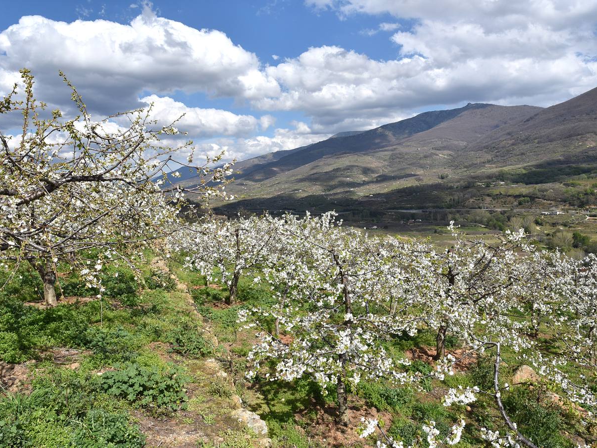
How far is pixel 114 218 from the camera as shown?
7.87 metres

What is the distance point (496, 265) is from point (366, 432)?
15906 mm

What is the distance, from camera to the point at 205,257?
2429cm

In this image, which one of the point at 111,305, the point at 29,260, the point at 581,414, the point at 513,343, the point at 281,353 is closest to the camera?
the point at 581,414

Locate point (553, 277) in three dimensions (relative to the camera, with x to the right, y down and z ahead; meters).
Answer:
(20.45, 4.32, 25.83)

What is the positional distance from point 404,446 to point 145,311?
12255 mm

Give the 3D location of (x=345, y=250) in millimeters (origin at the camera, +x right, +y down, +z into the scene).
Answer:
(1651, 968, 11254)

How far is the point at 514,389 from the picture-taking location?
51.4 feet

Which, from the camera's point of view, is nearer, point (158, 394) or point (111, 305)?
point (158, 394)

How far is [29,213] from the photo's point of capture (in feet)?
31.2

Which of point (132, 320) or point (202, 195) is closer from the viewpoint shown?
point (202, 195)

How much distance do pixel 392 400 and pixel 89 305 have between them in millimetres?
13676

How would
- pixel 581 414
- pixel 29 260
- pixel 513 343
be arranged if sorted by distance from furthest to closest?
pixel 513 343 → pixel 29 260 → pixel 581 414

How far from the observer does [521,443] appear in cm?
758

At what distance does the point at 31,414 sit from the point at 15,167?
5187 millimetres

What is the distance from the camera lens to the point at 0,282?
45.4ft

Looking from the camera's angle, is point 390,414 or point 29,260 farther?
point 390,414

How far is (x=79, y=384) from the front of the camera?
765 cm

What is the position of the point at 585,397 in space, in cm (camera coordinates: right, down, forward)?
(823, 500, 930)

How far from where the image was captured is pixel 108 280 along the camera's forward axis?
16453 mm

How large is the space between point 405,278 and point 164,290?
13.8 meters

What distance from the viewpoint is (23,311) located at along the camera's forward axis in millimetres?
10792

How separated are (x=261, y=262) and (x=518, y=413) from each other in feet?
52.5
